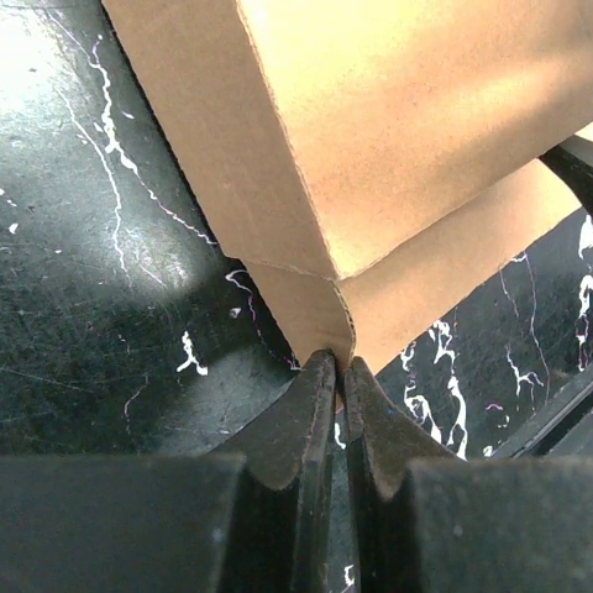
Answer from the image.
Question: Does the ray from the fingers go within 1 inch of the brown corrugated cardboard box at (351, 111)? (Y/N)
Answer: N.

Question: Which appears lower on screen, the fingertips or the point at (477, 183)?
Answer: The fingertips.

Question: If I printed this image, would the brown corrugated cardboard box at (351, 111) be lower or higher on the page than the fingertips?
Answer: Higher.

